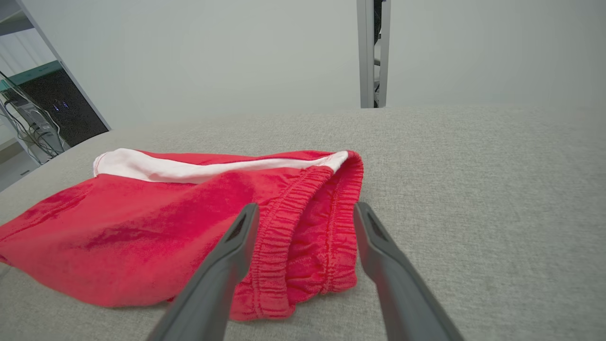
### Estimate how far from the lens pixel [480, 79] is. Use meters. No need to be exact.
Roughly 0.49m

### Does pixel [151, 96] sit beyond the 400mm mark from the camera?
Yes

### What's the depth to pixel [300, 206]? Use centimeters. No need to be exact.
Roughly 13cm

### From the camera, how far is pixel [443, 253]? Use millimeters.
Roughly 141mm

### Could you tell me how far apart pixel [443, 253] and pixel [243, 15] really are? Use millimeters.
Roughly 593mm

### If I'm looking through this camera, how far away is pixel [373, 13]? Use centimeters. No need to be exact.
Roughly 47cm

